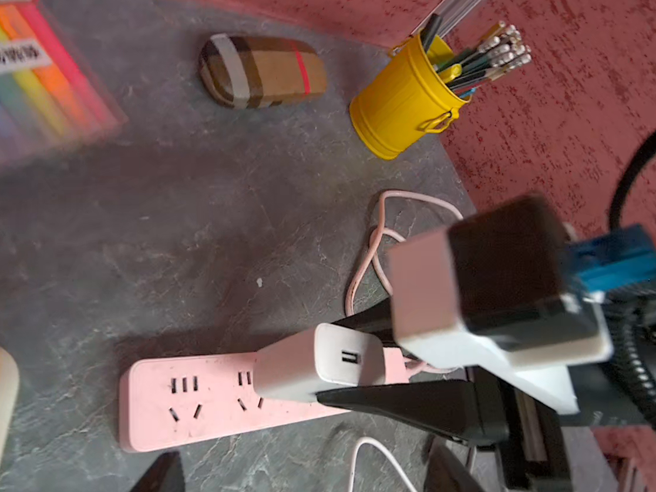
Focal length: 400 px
If only the pink power strip can be moved, which way, left or right, should it go in the camera image to line up with the gripper?
[A] left
[B] right
B
Swiping the pink power strip toward the gripper: right or left, from the camera's view?
[A] right
[B] left
A
